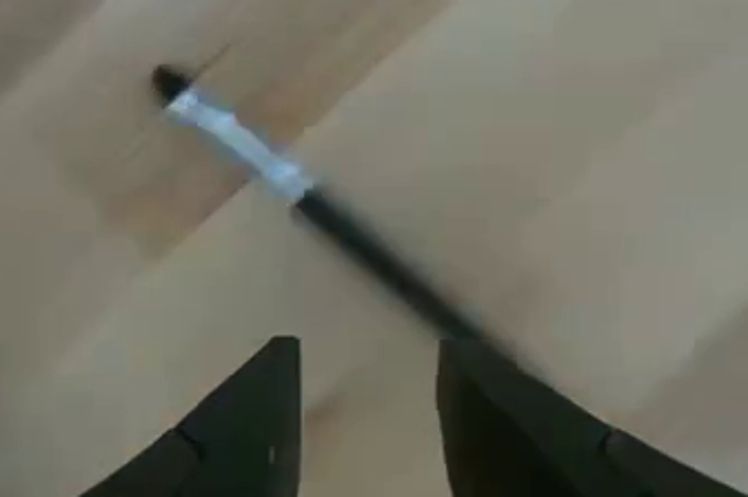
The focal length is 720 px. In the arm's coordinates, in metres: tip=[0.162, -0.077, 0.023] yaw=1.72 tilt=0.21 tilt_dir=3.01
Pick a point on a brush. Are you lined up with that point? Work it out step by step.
Brush: pixel (305, 198)
Going straight down, the gripper lands at: (347, 312)
Error right in the image ≈ -0.009 m
Error up in the image ≈ 0.024 m
Image right, in the arm's axes = (cos(yaw), sin(yaw)) = (cos(1.72), sin(1.72)) = (-0.149, 0.989)
Image up, in the arm's axes = (-sin(yaw), cos(yaw)) = (-0.989, -0.149)
Move = error right * image right + error up * image up = -0.009 * (-0.149, 0.989) + 0.024 * (-0.989, -0.149) = (-0.022, -0.012) m
Goal = tip + move = (0.162, -0.077) + (-0.022, -0.012) = (0.140, -0.089) m
Distance to move = sqrt((-0.022)^2 + (-0.012)^2) = 0.025 m
Lined up (within 0.02 m)? 0.025 >= 0.02, so no
